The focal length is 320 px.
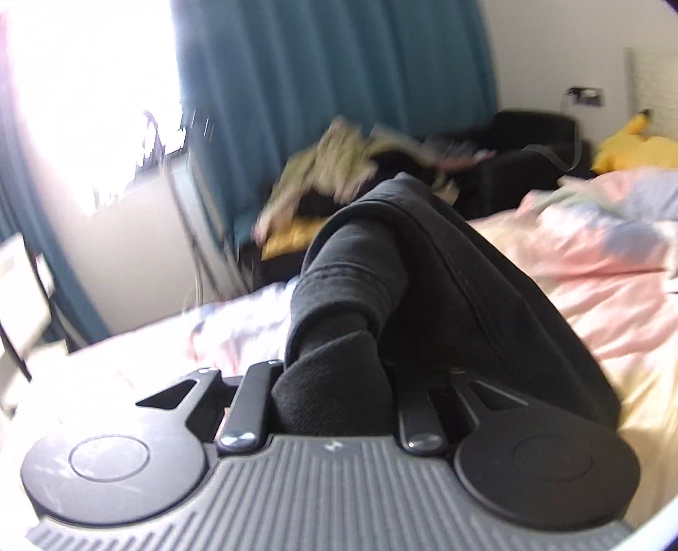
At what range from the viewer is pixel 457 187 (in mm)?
1103

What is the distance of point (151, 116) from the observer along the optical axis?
893 millimetres

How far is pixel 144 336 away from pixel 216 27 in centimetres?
133.0

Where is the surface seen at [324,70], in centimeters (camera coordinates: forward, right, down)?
(120.4, -3.2, -91.5)

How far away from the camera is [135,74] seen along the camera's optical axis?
110.3 centimetres

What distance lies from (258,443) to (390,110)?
1.568 meters

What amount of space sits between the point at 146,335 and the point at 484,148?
1.650 m

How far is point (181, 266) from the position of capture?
4.825 feet

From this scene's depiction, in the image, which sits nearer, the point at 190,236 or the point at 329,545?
the point at 329,545

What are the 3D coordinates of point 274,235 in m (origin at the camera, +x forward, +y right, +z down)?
(1.119, -0.206, -0.144)

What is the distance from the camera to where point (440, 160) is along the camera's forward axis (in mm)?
1182

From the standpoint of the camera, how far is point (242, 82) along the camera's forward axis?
115.2 centimetres

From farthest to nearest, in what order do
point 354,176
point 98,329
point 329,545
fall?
point 98,329
point 354,176
point 329,545

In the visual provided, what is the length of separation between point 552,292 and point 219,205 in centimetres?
128.3

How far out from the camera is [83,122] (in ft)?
3.699

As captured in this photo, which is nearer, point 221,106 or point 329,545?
point 329,545

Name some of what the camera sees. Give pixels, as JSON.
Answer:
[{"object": "black trousers", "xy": [428, 271]}]

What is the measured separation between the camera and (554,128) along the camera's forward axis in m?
1.045
